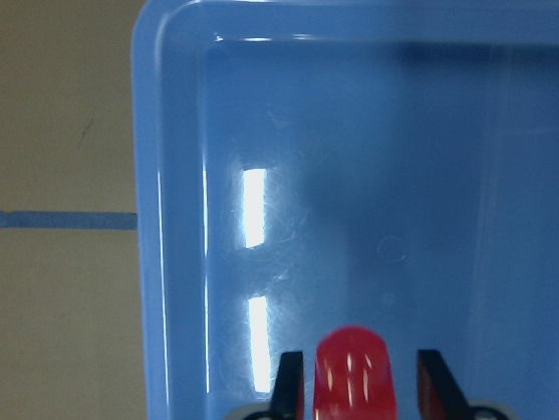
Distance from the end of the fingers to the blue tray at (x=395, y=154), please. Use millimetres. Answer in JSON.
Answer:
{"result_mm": 132}
